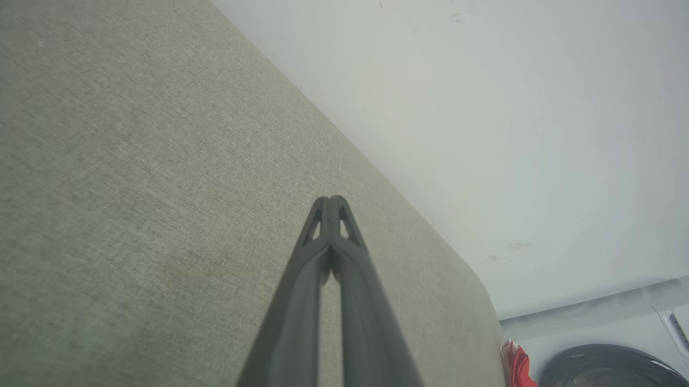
The spot at pixel (117, 127) has a depth from the camera of 16.9 centimeters.
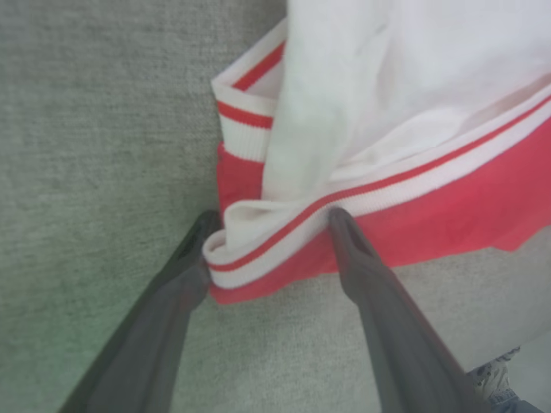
The spot at pixel (74, 192) has a depth from the camera of 8.1 centimeters.
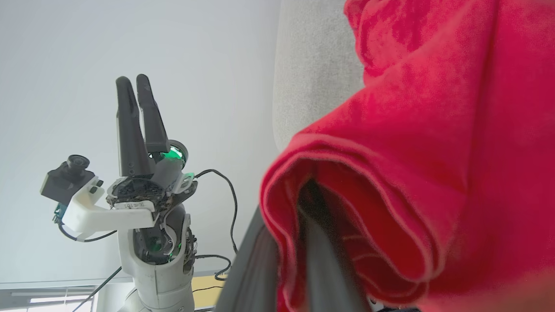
The spot at pixel (171, 65) has a depth from the camera of 59.4 centimeters.
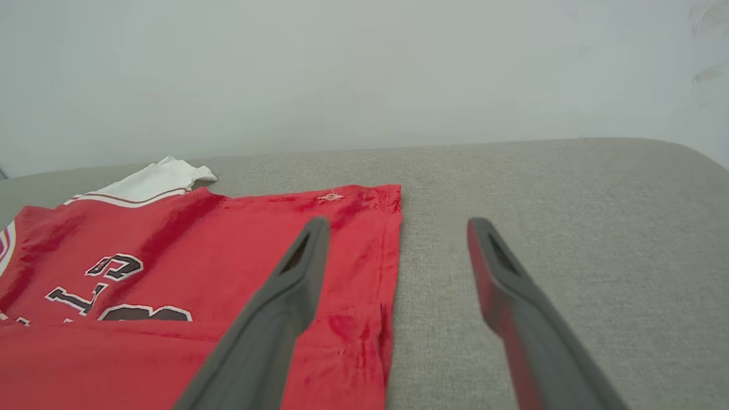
The spot at pixel (156, 253) has a depth from the camera of 32.7 centimeters.
